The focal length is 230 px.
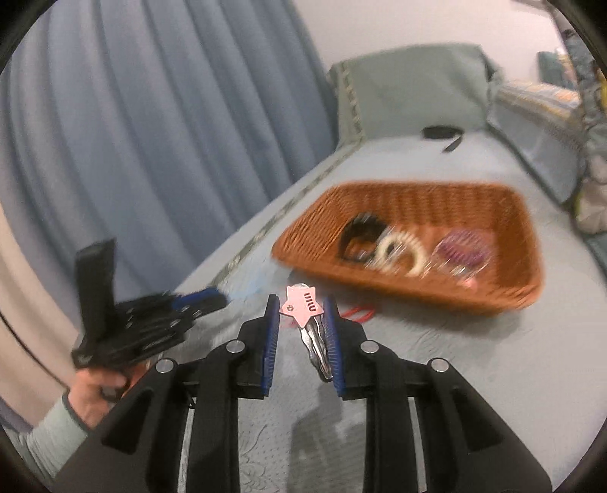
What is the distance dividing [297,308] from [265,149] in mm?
753

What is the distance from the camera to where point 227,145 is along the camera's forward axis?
63.7cm

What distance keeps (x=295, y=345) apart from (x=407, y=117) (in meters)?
1.048

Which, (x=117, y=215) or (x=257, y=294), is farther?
(x=117, y=215)

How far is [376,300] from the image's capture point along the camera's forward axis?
0.785 feet

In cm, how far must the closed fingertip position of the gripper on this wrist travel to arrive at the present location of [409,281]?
9.2

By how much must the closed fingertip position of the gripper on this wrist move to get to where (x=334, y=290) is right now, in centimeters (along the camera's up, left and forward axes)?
(-1.7, -3.6, 14.6)

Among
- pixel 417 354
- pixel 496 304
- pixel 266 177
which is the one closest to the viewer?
pixel 496 304

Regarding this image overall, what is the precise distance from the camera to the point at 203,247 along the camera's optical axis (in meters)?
0.613

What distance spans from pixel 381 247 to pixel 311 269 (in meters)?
0.078

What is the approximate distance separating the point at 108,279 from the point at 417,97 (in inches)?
45.85

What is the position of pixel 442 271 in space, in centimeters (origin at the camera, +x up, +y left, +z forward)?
(-2.7, -14.6, 21.2)

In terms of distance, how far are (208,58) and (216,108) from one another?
8.64 inches

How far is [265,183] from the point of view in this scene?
0.813m

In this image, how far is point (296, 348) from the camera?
0.742 ft

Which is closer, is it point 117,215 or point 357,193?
point 357,193

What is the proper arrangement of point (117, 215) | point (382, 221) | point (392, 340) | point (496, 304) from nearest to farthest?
point (496, 304), point (392, 340), point (382, 221), point (117, 215)

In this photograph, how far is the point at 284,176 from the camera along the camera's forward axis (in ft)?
2.723

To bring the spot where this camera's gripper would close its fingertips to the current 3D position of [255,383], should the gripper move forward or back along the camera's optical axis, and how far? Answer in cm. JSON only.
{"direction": "back", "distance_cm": 6.1}

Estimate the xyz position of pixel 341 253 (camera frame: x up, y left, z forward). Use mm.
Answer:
(-9, -46, 277)

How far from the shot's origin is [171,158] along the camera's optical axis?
50.0 cm

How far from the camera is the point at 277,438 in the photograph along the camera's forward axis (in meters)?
0.148

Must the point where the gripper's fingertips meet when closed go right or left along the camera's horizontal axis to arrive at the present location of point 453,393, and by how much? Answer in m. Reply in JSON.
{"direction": "right", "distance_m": 0.046}

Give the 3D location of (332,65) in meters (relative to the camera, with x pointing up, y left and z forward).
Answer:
(0.956, -0.155, 0.961)

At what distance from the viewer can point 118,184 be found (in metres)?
0.403

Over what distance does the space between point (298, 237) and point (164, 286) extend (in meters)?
0.435

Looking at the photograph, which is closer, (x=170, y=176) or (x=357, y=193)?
(x=357, y=193)
